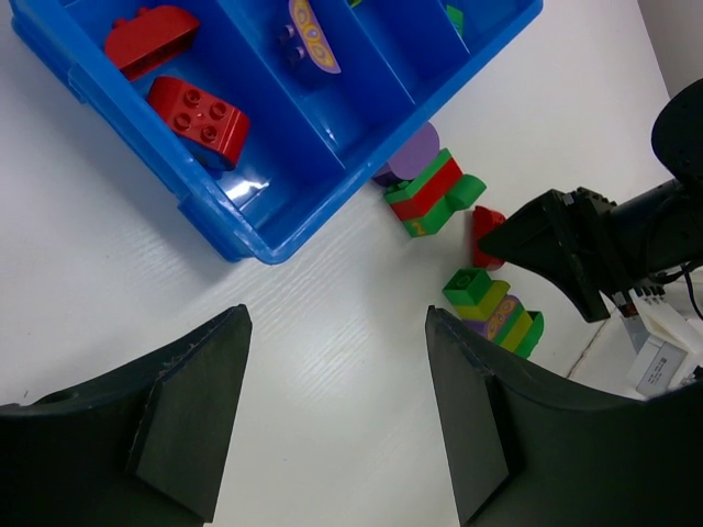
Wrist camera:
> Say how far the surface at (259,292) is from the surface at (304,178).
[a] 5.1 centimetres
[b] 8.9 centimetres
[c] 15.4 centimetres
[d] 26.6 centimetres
b
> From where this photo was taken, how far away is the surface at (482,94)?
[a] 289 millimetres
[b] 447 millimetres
b
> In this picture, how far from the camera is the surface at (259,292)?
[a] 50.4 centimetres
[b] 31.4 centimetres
b
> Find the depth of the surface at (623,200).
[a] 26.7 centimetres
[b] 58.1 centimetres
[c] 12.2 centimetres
b
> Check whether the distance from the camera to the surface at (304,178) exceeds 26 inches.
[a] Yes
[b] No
b
